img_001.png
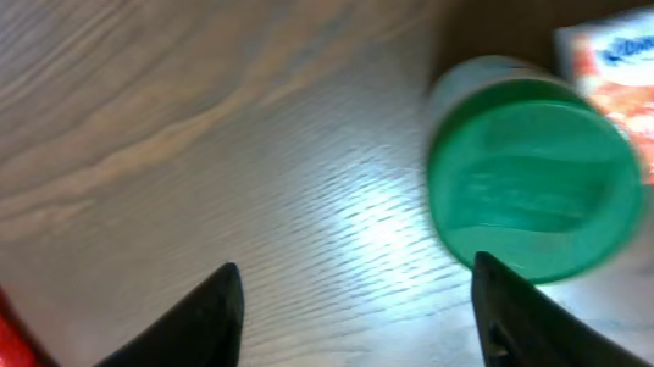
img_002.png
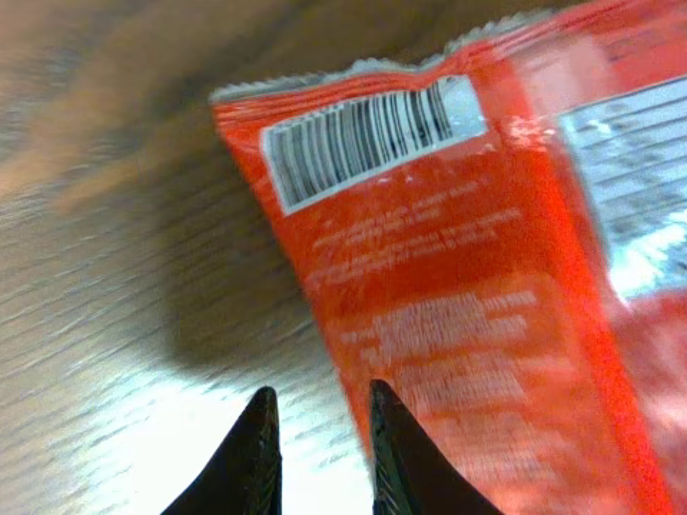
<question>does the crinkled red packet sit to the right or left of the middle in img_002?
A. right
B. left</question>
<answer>A. right</answer>
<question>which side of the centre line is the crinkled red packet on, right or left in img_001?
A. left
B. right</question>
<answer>B. right</answer>
